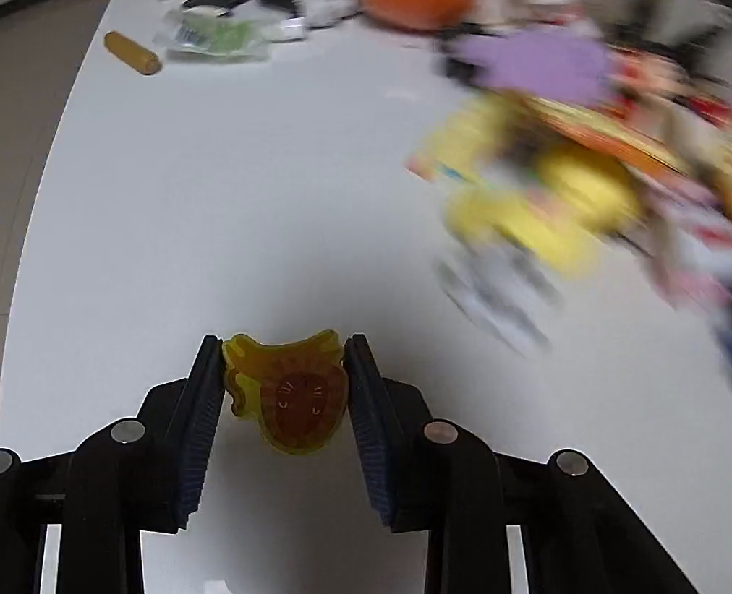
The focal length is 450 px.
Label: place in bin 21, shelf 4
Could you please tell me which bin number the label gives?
Bin 21

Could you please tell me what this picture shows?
A black two-fingered gripper holds a small translucent yellow and orange item with a face on it above a white surface, with a blurry pile of colourful objects at the upper right.

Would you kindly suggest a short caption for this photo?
Gripper at work over a cluttered table

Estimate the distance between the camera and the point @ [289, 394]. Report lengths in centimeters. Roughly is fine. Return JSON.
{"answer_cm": 11}

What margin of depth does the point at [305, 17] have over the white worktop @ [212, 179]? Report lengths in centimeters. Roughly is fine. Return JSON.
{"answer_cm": 7}

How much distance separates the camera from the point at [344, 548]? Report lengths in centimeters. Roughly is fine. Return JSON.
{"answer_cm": 16}

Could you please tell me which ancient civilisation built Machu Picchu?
The Inca

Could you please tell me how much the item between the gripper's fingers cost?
Sorry, the photo can't tell me its price.

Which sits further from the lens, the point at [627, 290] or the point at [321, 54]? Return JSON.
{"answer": "point at [321, 54]"}

